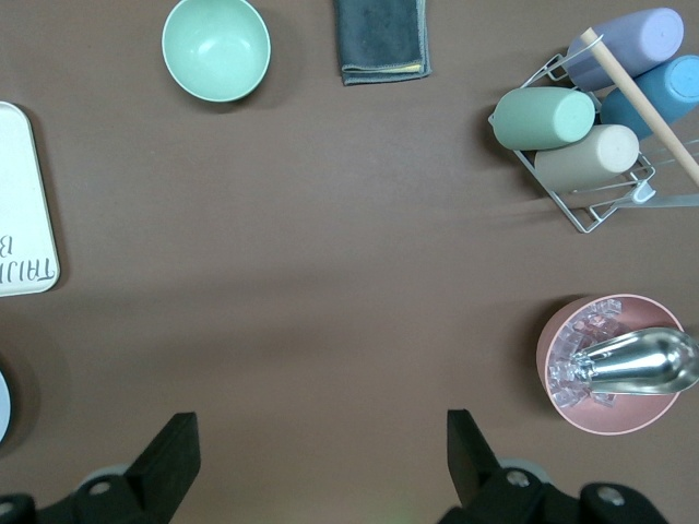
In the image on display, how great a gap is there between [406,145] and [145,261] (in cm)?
41.3

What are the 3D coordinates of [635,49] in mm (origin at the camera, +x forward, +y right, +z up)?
(447, 302, 229)

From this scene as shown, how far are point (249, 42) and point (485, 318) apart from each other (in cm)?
51.3

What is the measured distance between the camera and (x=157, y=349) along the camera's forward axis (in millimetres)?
631

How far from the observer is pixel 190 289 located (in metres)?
0.62

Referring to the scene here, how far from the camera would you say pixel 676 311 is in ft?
2.12

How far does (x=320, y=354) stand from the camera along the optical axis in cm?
63.8

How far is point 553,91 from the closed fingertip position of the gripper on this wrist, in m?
0.46

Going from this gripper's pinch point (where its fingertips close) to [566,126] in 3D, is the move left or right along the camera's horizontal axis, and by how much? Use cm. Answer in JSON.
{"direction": "right", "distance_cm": 24.2}

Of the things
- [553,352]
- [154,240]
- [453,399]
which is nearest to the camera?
[553,352]

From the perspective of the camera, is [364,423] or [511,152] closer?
[511,152]

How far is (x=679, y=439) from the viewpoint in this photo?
2.207 ft

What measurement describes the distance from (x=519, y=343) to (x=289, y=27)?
56.6 centimetres

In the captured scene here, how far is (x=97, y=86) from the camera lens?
1.902ft

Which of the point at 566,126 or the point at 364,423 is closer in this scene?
the point at 566,126

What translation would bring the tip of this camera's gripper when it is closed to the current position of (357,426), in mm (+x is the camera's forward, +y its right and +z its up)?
(490, 19, -193)

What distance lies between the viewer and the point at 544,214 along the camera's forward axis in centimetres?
62.0

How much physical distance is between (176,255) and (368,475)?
44.9 cm

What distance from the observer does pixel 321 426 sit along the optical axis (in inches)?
25.69

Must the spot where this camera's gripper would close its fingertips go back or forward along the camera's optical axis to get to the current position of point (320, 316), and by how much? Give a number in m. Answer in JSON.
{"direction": "forward", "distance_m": 0.467}

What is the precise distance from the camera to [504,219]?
0.62 metres

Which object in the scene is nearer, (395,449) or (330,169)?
(330,169)

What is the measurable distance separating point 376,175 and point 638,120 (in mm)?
327

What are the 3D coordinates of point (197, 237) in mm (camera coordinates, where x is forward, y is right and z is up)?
(611, -225, 38)

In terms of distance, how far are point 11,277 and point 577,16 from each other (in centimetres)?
88.8

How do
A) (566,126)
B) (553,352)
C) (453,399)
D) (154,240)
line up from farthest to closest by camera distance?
(453,399), (154,240), (553,352), (566,126)

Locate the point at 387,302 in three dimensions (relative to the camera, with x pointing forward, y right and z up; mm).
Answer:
(631, 52, -58)
